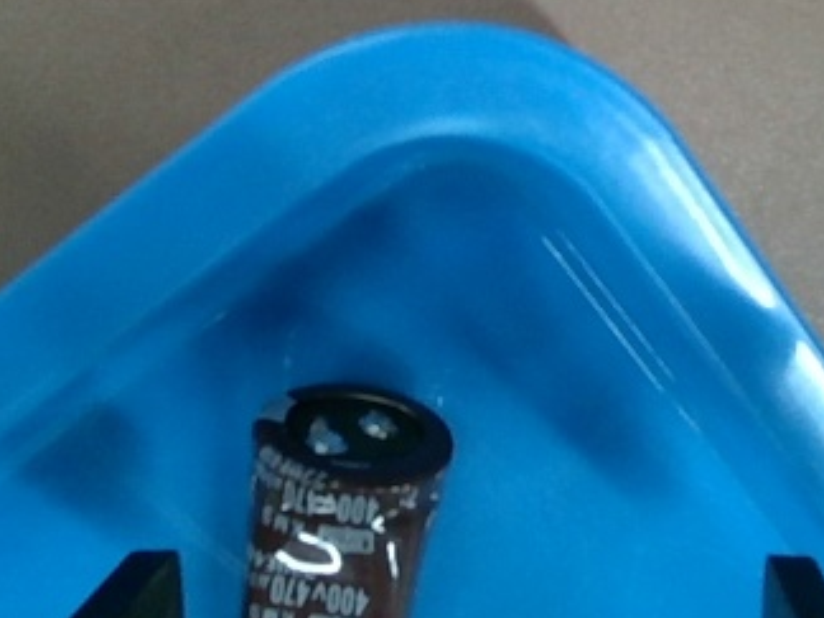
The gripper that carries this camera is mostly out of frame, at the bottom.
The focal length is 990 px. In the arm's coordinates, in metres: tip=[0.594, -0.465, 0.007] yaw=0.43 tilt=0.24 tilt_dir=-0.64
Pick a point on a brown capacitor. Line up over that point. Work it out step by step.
Brown capacitor: pixel (334, 593)
Spot straight below the gripper: (469, 573)
Offset right in the picture ≈ -0.020 m
Offset up in the picture ≈ 0.018 m (as if seen from straight overhead; perspective puts the point's pixel below the landing spot)
Picture right, in the arm's axes = (cos(yaw), sin(yaw)) = (cos(0.43), sin(0.43)) = (0.909, 0.417)
Picture up, in the arm's axes = (-sin(yaw), cos(yaw)) = (-0.417, 0.909)
Move = offset right × picture right + offset up × picture up = -0.020 × (0.909, 0.417) + 0.018 × (-0.417, 0.909) = (-0.026, 0.008) m
New position = tip + move = (0.594, -0.465) + (-0.026, 0.008) = (0.568, -0.457) m
Length of the move = √((-0.026)² + 0.008²) = 0.027 m
Lined up to begin with (within 0.02 m)? 0.027 ≥ 0.02, so no
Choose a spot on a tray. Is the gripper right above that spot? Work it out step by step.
Tray: pixel (553, 125)
Spot straight below the gripper: (469, 573)
Offset right in the picture ≈ 0.011 m
Offset up in the picture ≈ 0.086 m
Picture right, in the arm's axes = (cos(yaw), sin(yaw)) = (cos(0.43), sin(0.43)) = (0.909, 0.417)
Picture up, in the arm's axes = (-sin(yaw), cos(yaw)) = (-0.417, 0.909)
Move = offset right × picture right + offset up × picture up = 0.011 × (0.909, 0.417) + 0.086 × (-0.417, 0.909) = (-0.026, 0.083) m
New position = tip + move = (0.594, -0.465) + (-0.026, 0.083) = (0.568, -0.382) m
Length of the move = √((-0.026)² + 0.083²) = 0.087 m
Lined up (within 0.02 m)? 0.087 ≥ 0.02, so no
